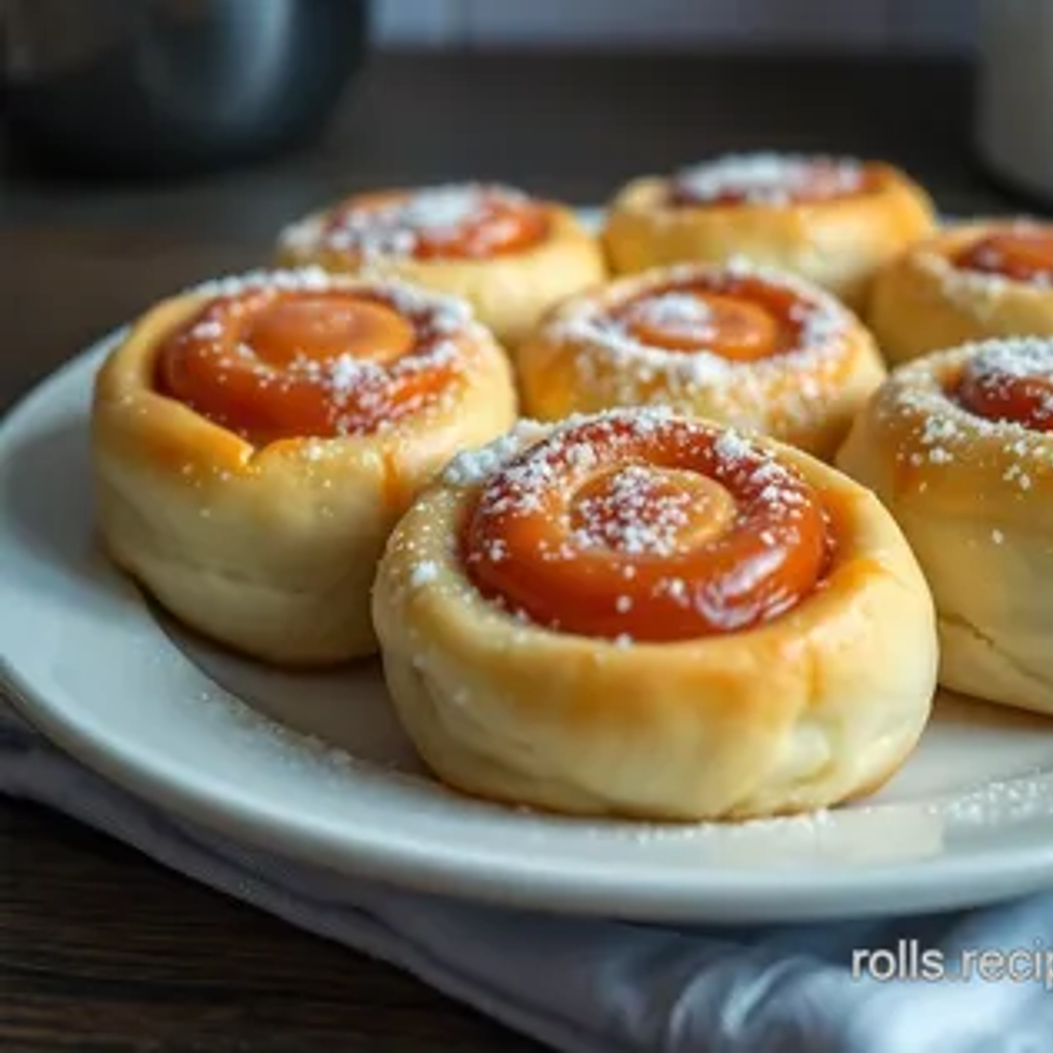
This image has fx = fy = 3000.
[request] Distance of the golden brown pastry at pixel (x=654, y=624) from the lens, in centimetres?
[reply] 46.6 cm.
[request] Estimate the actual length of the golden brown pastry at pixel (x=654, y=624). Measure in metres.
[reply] 0.088 m.
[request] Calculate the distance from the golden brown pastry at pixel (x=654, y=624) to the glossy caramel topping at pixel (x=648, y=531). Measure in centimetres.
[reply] 1.9 cm.
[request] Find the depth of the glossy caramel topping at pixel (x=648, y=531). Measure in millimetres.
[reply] 480 mm.
